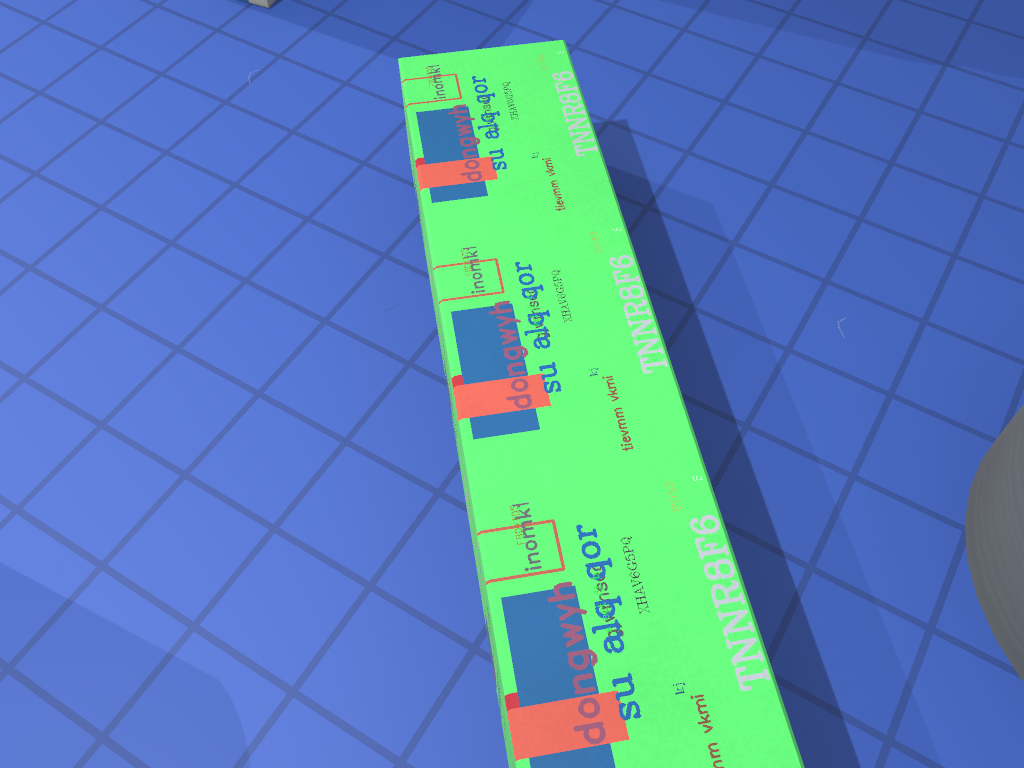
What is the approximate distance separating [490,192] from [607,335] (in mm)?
51

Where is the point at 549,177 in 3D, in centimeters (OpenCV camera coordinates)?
(0.9, -5.0, 23.5)

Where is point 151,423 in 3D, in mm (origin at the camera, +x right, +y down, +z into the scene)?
(-91, 10, 241)

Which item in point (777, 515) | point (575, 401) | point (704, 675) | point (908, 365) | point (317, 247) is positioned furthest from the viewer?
point (317, 247)

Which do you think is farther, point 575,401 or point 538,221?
point 538,221

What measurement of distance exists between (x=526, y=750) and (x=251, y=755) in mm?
69

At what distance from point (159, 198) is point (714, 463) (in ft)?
0.589

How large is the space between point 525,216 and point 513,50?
6.3 centimetres

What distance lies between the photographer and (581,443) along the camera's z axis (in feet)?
0.629

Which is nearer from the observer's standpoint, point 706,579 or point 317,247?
point 706,579

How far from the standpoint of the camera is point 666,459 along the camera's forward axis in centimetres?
19.0

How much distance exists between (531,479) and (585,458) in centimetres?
1.2

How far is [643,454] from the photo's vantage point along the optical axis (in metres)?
0.190

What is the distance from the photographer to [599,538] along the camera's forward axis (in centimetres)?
18.0

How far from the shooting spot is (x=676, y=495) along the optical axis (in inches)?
7.28

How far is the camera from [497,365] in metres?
0.203

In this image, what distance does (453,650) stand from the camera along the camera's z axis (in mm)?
208

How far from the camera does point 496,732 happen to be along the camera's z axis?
0.650ft

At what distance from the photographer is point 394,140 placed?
11.84 inches

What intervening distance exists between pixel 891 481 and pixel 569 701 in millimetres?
111

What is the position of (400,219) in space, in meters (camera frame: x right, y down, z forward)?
(-0.033, -0.048, 0.281)

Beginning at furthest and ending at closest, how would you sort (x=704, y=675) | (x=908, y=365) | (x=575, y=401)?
(x=908, y=365) > (x=575, y=401) > (x=704, y=675)

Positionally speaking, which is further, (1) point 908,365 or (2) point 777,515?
(1) point 908,365
